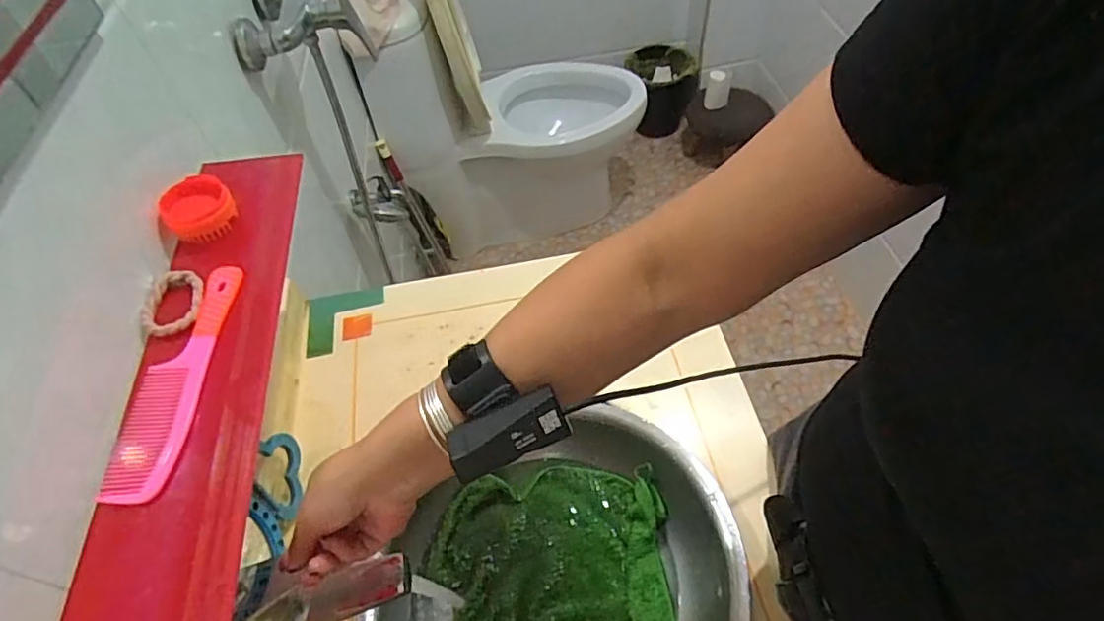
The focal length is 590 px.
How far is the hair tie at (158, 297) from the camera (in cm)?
48.5
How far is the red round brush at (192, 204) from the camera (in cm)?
53.6
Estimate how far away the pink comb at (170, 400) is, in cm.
44.9
